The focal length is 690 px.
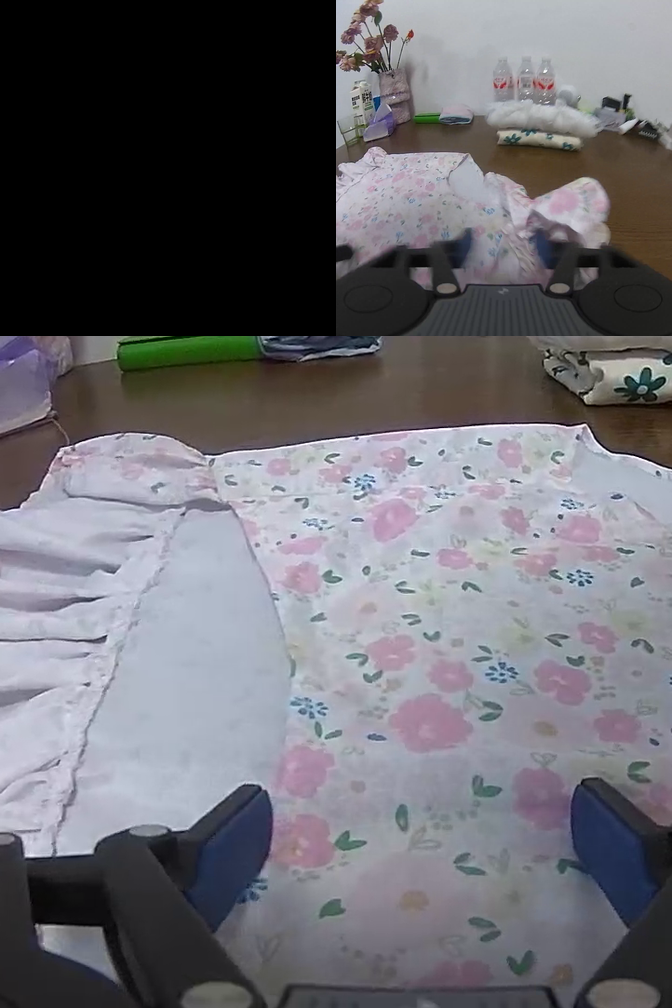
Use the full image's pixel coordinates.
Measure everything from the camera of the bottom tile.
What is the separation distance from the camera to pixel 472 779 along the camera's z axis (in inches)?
6.71

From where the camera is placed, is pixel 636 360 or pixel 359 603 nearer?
pixel 359 603

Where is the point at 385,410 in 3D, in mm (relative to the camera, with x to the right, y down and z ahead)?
(30, -167, 425)

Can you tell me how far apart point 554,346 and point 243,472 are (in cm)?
24.8

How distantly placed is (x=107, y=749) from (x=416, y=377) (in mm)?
410

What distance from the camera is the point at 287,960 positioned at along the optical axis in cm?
13.5

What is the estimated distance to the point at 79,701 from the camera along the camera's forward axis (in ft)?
0.660

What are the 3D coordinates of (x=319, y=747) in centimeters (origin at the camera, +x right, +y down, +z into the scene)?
(-0.4, 2.0, 18.3)

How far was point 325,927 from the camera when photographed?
0.464ft

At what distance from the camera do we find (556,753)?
0.569ft

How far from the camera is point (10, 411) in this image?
1.549ft

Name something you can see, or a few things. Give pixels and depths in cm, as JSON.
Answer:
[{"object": "brown table", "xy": [340, 389], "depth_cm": 47.8}, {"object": "pink floral dress", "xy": [480, 631], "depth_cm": 21.8}, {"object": "green case", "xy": [190, 349], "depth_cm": 57.9}]

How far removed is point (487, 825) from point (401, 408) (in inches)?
13.40

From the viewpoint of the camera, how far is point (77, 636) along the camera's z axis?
0.749 ft

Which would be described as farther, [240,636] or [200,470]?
[200,470]

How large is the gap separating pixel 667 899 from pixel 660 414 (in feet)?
1.363

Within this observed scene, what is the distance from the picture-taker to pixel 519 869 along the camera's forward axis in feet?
0.484

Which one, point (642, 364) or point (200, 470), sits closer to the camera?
point (200, 470)
